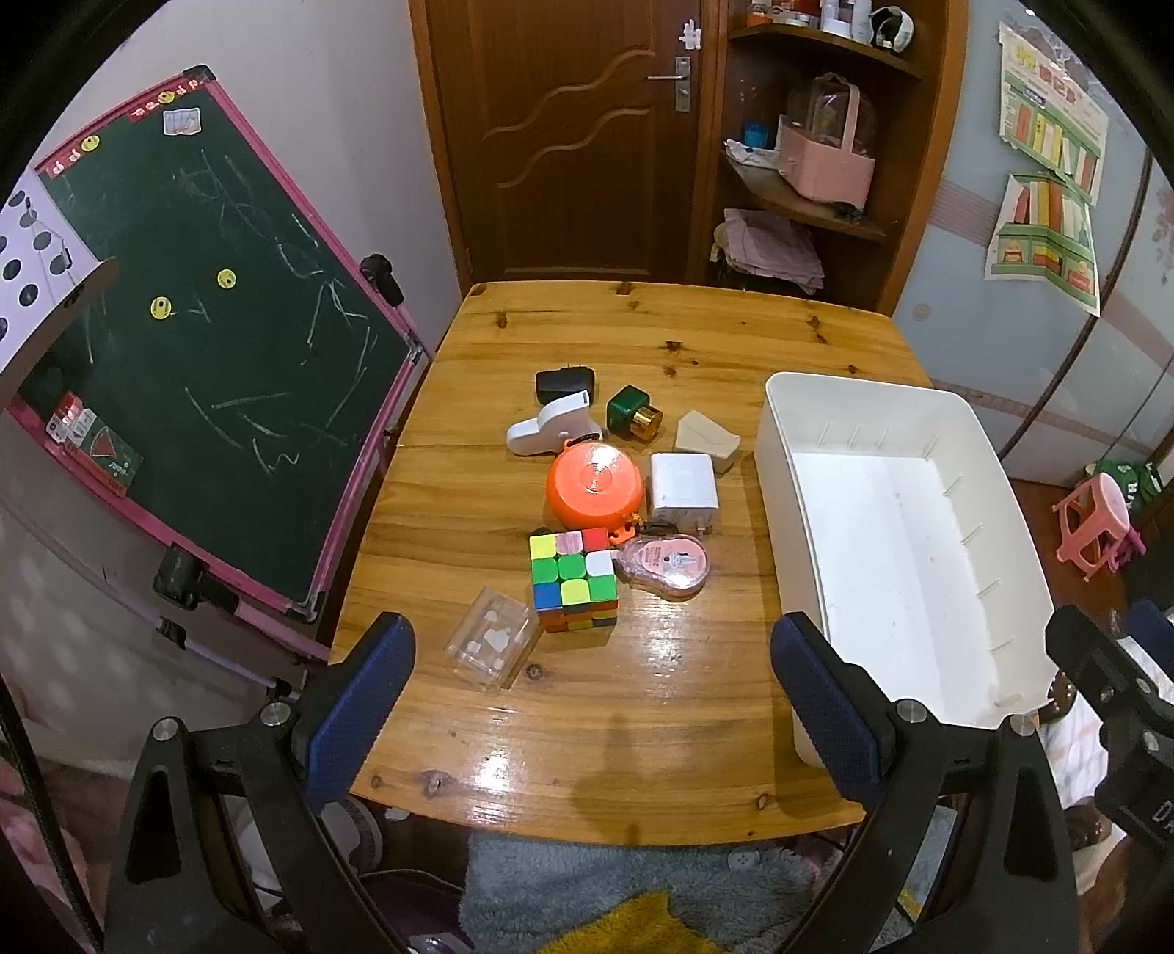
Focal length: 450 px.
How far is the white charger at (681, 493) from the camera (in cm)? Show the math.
Physical span ~ 5.6 cm
Edges: (648, 493), (716, 494)
Apparent span = sqrt((716 - 648)**2 + (494 - 493)**2) = 68 px
Depth = focal length * physical span / apparent span = 450 * 5.6 / 68 = 37.1 cm
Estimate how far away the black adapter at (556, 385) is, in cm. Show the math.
Physical span ~ 6.1 cm
Edges: (535, 386), (595, 384)
Apparent span = sqrt((595 - 535)**2 + (386 - 384)**2) = 60 px
Depth = focal length * physical span / apparent span = 450 * 6.1 / 60 = 45.8 cm
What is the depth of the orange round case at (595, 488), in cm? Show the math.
Physical span ~ 7.7 cm
Edges: (546, 476), (642, 501)
Apparent span = sqrt((642 - 546)**2 + (501 - 476)**2) = 99 px
Depth = focal length * physical span / apparent span = 450 * 7.7 / 99 = 35.0 cm
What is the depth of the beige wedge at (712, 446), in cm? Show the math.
Physical span ~ 6.2 cm
Edges: (677, 425), (735, 460)
Apparent span = sqrt((735 - 677)**2 + (460 - 425)**2) = 68 px
Depth = focal length * physical span / apparent span = 450 * 6.2 / 68 = 41.0 cm
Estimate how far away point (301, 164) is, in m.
0.596
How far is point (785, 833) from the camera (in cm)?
22.6
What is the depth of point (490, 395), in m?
0.472
